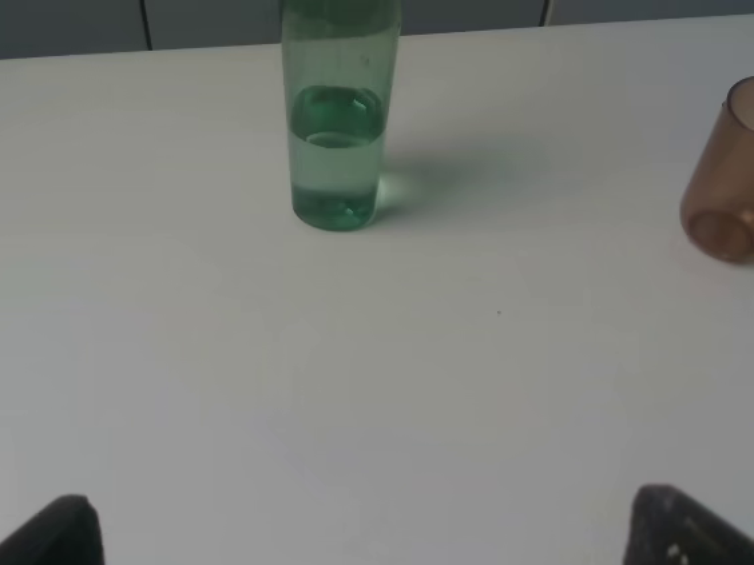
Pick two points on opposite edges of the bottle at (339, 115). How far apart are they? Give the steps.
Real size ≈ 5.7 cm
Edge pixels: (288, 115), (387, 115)
Size in the image = 387 − 288 = 99 px
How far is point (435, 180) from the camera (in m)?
0.56
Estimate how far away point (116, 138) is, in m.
0.58
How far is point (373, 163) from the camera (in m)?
0.49
